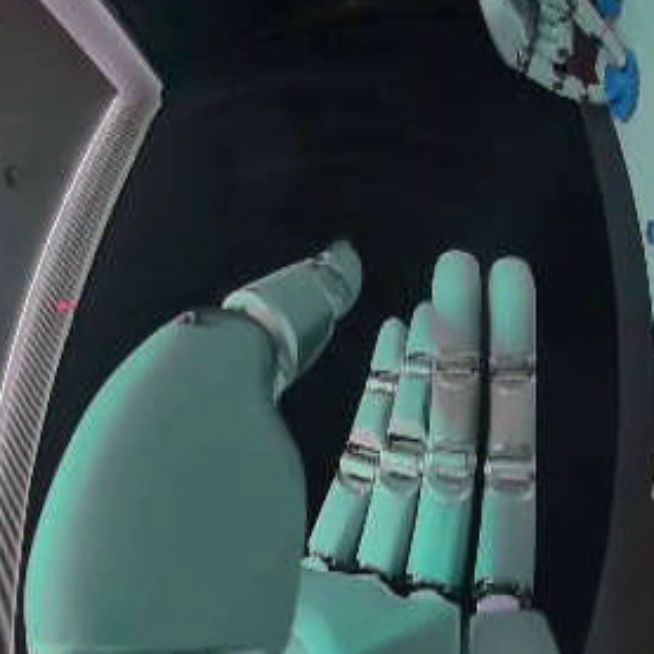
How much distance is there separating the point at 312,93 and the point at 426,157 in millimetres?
497

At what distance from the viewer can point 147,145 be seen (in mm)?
1348

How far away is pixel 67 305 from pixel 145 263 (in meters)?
0.448

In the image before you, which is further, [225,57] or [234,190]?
[225,57]

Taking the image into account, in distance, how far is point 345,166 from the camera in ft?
3.112

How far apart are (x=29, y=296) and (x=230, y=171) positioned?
980mm

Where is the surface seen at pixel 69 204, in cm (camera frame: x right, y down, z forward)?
(-116.8, -50.5, 115.9)

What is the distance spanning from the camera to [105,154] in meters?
1.283

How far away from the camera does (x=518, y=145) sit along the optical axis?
0.821 metres

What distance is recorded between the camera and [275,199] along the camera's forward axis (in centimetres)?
97.9

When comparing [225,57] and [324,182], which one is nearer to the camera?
[324,182]

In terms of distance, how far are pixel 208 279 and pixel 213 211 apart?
0.224 m

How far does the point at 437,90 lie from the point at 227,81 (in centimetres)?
92.4

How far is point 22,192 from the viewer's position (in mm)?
963

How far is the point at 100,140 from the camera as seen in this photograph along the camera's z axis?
1278 mm

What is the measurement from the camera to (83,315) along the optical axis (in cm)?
110.3

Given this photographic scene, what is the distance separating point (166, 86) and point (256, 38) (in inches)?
22.11

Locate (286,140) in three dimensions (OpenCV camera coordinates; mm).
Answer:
(-128, -521, 1053)

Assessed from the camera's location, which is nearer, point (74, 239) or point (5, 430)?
point (5, 430)

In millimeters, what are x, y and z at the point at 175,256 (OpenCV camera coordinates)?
(-516, -208, 1029)

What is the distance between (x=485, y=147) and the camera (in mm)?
848
